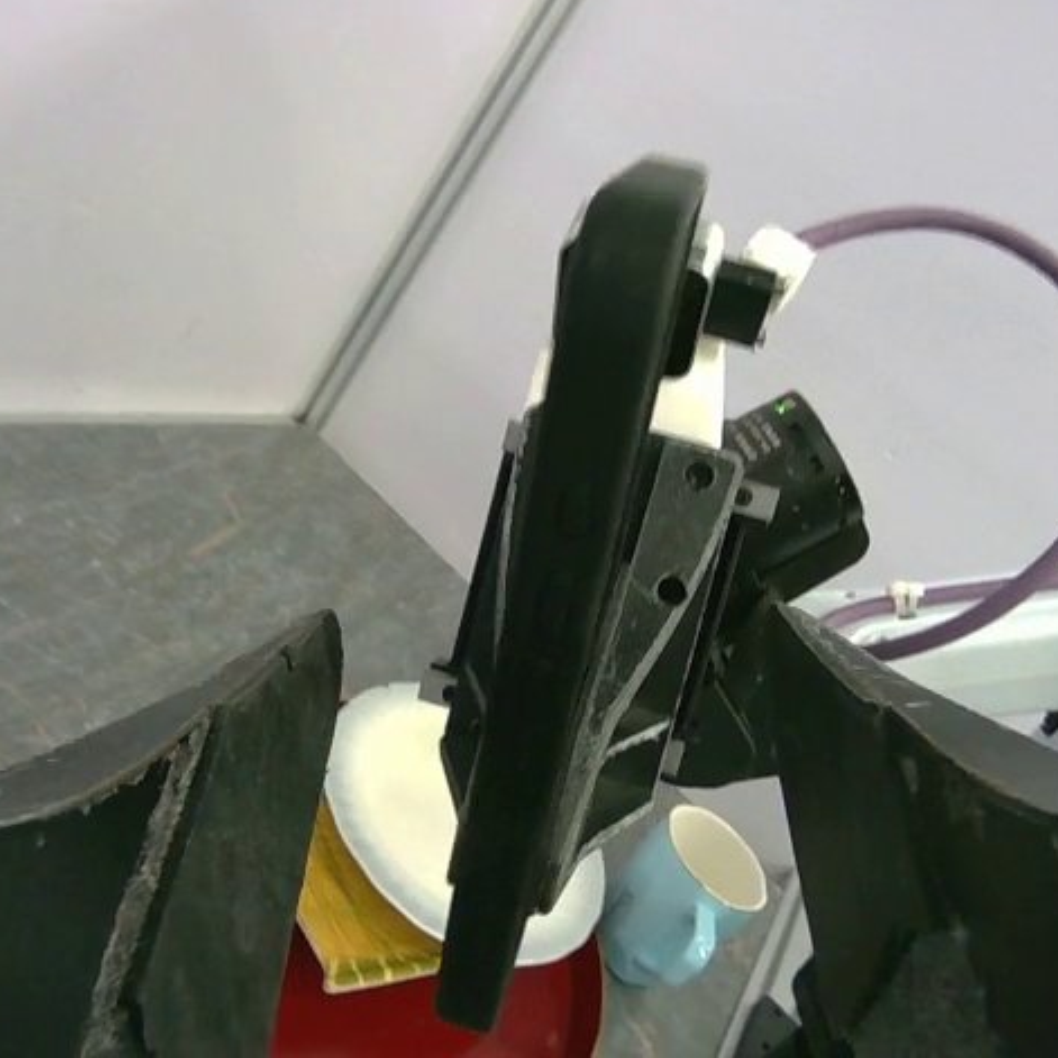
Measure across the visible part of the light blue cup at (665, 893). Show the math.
Actual size: about 7.9 cm
Edge pixels: (632, 861), (717, 944)
Size in pixels = sqrt((717 - 632)^2 + (944 - 861)^2) = 119 px
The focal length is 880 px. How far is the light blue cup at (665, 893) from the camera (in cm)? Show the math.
Distance from the camera = focal length * actual size / size in pixels = 880 * 7.9 / 119 = 58.4 cm
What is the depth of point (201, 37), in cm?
63.5
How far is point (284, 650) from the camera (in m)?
0.121
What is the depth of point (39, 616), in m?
0.556
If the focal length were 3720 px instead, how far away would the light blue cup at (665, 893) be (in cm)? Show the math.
Distance from the camera = focal length * actual size / size in pixels = 3720 * 7.9 / 119 = 247.0 cm
